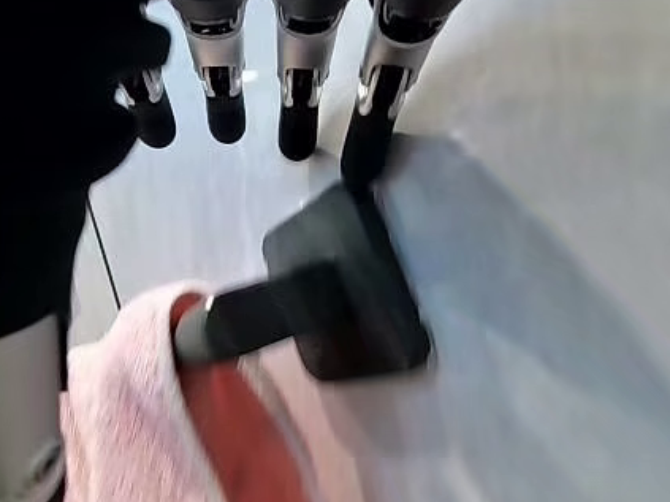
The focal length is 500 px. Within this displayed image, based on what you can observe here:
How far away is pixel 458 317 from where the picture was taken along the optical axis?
0.17 meters

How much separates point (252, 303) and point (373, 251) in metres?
0.04

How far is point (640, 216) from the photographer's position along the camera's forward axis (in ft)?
0.48

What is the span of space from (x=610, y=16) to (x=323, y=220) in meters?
0.10

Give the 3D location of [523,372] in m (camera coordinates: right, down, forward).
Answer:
(0.056, 0.037, 0.162)

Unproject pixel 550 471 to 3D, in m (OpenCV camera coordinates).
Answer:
(0.062, 0.065, 0.158)

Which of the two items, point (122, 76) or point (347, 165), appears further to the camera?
point (347, 165)

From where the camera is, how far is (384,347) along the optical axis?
0.17 metres

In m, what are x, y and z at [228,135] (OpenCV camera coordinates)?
(-0.037, -0.041, 0.171)

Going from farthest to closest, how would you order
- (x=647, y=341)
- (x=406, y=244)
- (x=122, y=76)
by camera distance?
1. (x=406, y=244)
2. (x=647, y=341)
3. (x=122, y=76)

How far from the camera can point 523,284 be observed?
161 millimetres

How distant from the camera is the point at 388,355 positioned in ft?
0.55

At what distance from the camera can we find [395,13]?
4.66 inches

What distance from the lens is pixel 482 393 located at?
0.552 feet

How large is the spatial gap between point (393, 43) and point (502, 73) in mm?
47

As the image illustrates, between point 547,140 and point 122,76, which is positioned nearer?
point 122,76

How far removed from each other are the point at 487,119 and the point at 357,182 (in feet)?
0.14

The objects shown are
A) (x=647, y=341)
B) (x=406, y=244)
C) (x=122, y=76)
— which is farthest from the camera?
(x=406, y=244)

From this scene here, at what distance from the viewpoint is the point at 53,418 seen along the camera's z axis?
7.1 centimetres

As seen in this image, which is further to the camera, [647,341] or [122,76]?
[647,341]

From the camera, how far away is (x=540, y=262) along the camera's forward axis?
0.16 m

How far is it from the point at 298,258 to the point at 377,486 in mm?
92
